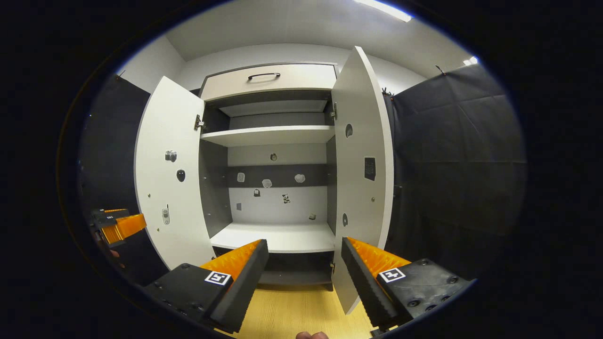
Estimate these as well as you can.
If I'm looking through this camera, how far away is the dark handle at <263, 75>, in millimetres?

339 millimetres

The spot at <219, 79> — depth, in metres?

0.316 metres

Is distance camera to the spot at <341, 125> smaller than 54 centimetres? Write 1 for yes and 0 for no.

1

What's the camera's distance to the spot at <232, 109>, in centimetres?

47.4 centimetres

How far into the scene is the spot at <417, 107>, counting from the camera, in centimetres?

59.0 centimetres

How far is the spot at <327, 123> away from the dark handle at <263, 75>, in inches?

12.0 inches

